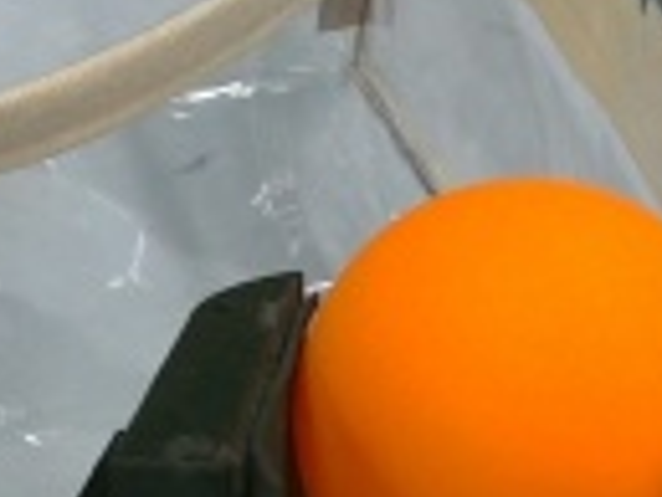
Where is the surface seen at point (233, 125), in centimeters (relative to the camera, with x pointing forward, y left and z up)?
(43.4, 3.6, 4.6)

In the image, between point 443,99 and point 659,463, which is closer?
point 659,463

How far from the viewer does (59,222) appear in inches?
15.26

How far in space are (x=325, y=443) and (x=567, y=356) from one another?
20 millimetres

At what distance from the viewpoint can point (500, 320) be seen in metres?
0.080

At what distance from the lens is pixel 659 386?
0.255ft

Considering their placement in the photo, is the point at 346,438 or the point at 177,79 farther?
the point at 177,79

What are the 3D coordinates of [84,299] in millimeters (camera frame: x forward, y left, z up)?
(370, 79, -17)

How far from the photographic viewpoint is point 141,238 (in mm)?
390

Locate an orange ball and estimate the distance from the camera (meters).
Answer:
(531, 412), 0.077 meters

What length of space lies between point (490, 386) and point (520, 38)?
0.448 meters

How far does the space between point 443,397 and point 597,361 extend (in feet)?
0.037

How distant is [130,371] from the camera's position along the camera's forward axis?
0.354 m

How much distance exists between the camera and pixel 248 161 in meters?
0.423

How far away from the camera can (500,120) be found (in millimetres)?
467

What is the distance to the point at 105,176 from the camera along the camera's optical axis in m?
0.405

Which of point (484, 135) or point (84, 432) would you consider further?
point (484, 135)
